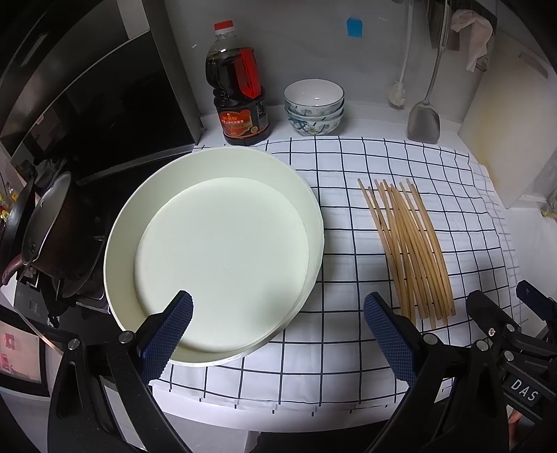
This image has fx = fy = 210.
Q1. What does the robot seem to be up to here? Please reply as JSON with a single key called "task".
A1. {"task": "handling or tidying chopsticks and dishes on a kitchen counter"}

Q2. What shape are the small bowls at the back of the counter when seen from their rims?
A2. Round

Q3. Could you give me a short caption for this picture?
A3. Robot gripper over a kitchen counter

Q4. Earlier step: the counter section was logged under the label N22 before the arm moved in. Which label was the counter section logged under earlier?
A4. The counter section was logged under the label N22.

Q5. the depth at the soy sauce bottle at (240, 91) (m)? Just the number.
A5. 0.313

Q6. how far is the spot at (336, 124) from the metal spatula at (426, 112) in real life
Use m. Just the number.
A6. 0.223

